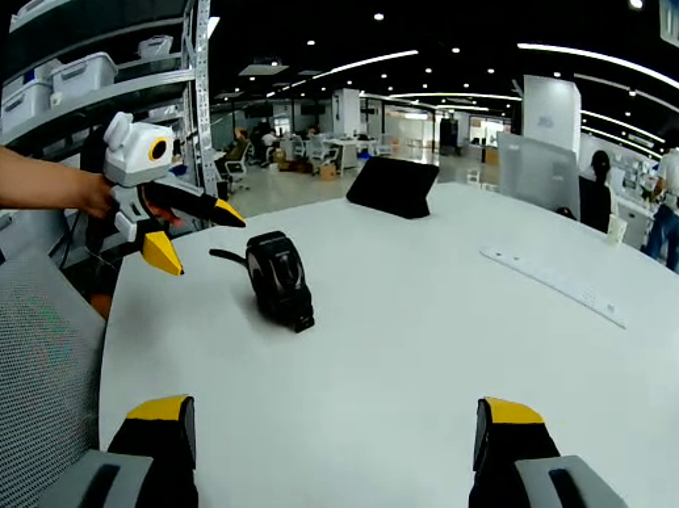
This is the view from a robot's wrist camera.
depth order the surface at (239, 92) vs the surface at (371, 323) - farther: The surface at (239, 92)
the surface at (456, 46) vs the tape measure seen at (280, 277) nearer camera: The tape measure seen at (280, 277)
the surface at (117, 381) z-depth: 0.205 metres
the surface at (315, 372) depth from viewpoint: 0.242 metres
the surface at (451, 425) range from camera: 0.175 metres
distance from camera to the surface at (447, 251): 0.474 metres
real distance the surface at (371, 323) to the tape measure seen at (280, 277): 0.113 metres
